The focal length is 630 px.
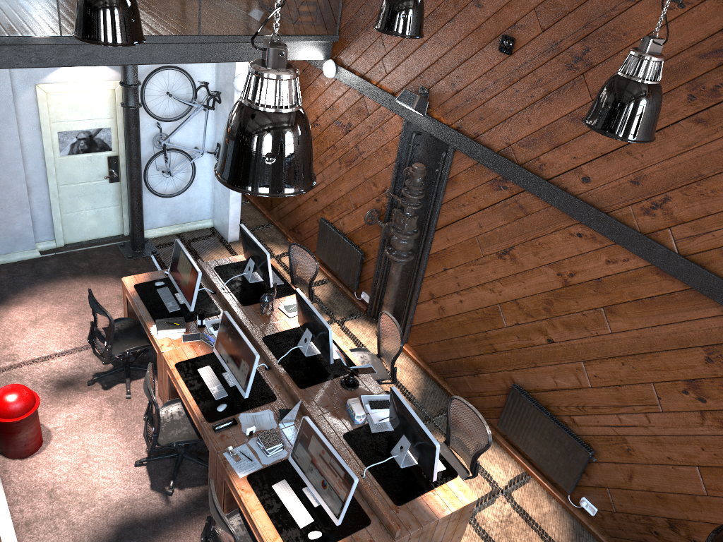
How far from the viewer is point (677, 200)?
469cm

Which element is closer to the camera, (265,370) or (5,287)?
(265,370)

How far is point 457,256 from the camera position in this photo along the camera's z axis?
22.2 ft

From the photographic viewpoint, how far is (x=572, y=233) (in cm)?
550

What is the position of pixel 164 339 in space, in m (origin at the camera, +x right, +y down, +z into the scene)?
(-1.97, 0.69, 6.26)

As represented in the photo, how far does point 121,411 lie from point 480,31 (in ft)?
16.8

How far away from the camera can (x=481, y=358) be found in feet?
22.3

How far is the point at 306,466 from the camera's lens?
4946 millimetres

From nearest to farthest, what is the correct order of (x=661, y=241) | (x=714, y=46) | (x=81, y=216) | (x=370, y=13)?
(x=714, y=46) → (x=661, y=241) → (x=370, y=13) → (x=81, y=216)

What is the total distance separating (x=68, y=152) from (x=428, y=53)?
4752mm

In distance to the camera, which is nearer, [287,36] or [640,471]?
[640,471]

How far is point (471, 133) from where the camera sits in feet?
20.4

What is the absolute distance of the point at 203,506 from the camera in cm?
560

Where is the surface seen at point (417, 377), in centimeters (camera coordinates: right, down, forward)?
(67, 127, 748)

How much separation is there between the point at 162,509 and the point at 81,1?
4.11m

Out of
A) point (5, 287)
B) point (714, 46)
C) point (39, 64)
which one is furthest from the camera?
point (5, 287)

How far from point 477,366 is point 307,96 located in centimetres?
428

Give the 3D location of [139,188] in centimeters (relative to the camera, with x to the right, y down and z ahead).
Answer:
(-293, -108, 826)

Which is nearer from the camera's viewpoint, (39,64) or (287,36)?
(39,64)

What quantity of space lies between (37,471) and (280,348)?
8.04 ft

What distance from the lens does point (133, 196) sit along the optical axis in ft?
27.2

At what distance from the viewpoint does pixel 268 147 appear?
98.3 inches

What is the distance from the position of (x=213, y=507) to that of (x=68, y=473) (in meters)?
2.00
